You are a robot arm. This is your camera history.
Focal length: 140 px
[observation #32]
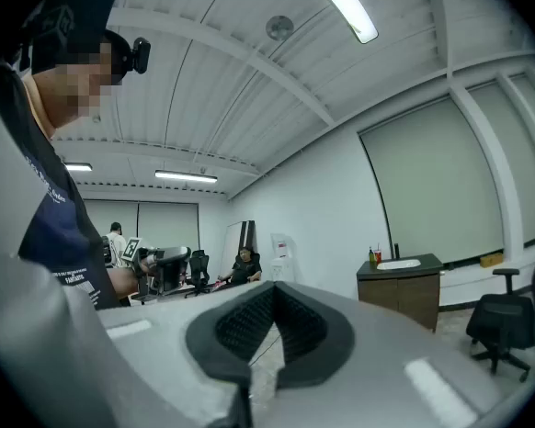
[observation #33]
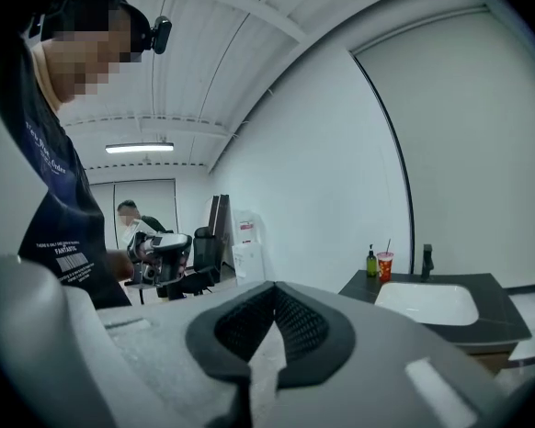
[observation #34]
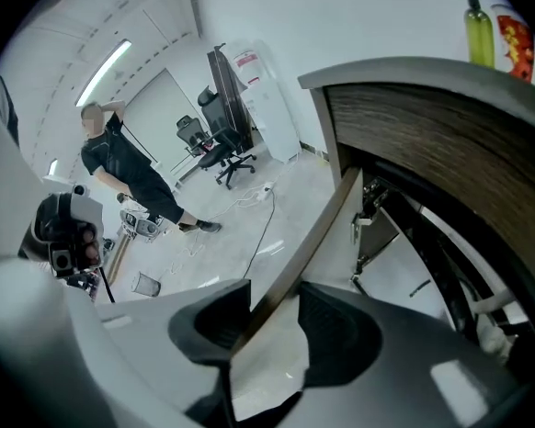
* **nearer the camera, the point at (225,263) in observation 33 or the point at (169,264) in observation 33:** point at (169,264) in observation 33
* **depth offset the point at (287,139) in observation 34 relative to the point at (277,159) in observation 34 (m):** -0.22
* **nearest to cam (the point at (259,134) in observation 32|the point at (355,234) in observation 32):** point at (355,234) in observation 32
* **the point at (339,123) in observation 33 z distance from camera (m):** 0.83
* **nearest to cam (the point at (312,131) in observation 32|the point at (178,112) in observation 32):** point at (178,112) in observation 32
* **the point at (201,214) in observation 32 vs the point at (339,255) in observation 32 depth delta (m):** 2.17
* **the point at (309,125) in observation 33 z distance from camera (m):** 1.04
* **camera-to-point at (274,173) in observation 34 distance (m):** 1.45
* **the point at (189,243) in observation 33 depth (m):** 0.26
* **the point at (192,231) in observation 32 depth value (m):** 3.73
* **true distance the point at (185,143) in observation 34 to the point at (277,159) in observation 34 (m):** 2.90
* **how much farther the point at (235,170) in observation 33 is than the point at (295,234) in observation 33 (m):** 1.03
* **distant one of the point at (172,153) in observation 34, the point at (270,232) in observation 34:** point at (172,153) in observation 34
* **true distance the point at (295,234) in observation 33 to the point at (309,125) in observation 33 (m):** 1.01
